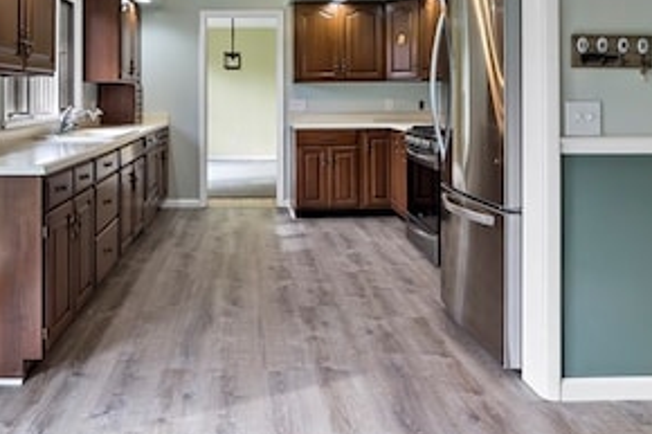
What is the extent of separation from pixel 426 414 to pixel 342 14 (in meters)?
4.89

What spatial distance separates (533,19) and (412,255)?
109 inches

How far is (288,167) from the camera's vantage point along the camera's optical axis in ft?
23.3

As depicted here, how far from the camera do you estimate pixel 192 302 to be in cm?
397

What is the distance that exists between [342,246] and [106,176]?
213cm

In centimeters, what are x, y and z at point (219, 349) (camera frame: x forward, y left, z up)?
(327, 51, -61)

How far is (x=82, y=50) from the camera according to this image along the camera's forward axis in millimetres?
5646

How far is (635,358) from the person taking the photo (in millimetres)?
2913

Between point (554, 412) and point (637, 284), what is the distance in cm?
60

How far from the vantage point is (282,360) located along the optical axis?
3163 millimetres

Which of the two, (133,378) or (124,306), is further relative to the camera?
(124,306)

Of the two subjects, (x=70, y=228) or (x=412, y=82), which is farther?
(x=412, y=82)

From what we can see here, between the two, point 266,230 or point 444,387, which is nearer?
point 444,387

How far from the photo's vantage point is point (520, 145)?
2.89m

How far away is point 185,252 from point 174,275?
641 mm

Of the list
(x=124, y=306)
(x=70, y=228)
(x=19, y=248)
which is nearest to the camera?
(x=19, y=248)

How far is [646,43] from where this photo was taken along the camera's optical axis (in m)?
2.71

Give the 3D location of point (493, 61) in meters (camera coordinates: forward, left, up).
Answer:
(2.95, -0.72, 0.68)

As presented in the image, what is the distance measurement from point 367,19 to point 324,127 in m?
1.22

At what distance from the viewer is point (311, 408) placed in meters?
2.71

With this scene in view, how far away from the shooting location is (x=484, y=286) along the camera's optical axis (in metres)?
3.24

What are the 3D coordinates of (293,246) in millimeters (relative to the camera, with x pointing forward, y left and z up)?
(5506, 280, -212)

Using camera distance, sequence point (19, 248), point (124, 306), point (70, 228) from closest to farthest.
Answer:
point (19, 248), point (70, 228), point (124, 306)
